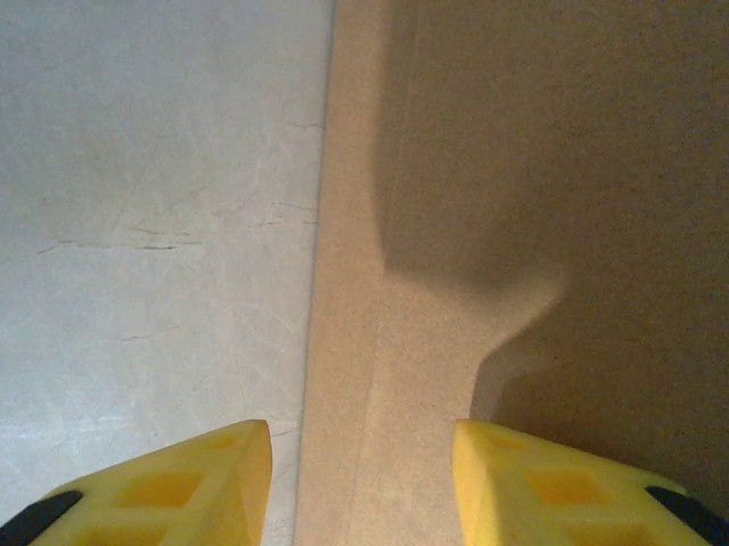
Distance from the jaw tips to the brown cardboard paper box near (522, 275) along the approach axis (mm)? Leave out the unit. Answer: 13
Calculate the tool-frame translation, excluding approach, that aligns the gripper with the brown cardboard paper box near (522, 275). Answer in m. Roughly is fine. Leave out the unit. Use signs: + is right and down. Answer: (0.03, -0.03)
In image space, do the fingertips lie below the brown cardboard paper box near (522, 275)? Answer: yes
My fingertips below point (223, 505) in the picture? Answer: no
